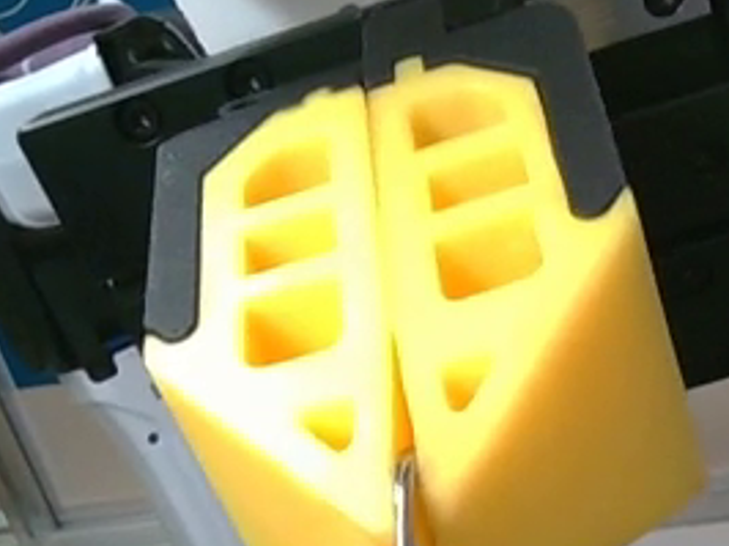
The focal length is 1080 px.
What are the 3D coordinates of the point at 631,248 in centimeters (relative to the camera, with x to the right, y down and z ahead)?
(2.5, -0.2, 9.8)

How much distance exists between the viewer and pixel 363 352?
0.324ft

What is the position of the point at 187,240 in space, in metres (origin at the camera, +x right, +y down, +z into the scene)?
(-0.018, -0.003, 0.121)

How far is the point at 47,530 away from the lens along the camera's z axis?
895 millimetres

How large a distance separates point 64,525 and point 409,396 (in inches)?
33.91

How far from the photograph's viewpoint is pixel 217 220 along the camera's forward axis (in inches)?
4.76

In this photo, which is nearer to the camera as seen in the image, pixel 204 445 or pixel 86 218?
pixel 204 445

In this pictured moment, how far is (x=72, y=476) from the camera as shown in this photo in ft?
2.929

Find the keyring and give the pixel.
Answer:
(412, 539)

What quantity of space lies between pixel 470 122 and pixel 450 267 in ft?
0.080

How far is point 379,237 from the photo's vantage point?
111mm

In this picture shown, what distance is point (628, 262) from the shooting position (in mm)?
97

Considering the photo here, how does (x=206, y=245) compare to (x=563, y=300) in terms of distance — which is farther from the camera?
(x=206, y=245)

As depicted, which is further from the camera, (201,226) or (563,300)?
(201,226)

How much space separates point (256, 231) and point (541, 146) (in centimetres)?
3.1

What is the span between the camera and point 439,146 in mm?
118

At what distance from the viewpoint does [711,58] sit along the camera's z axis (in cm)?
15.3
